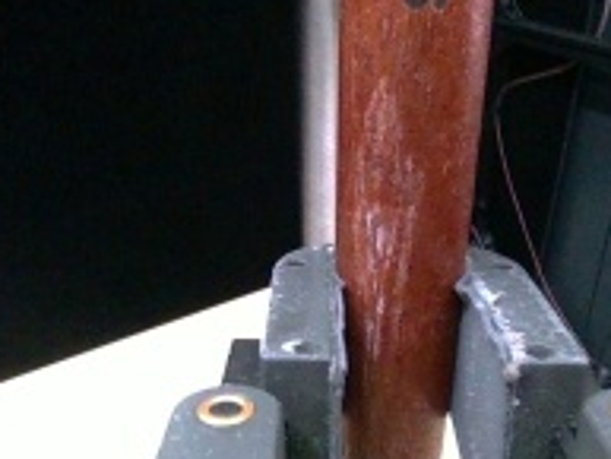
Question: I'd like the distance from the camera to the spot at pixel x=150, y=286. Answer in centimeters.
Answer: Around 129.2 cm

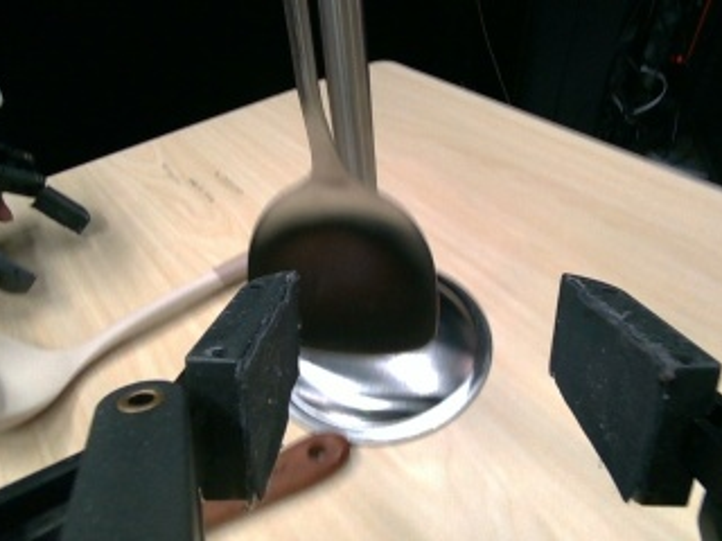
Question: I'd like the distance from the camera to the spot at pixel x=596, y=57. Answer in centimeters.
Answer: Around 119.8 cm

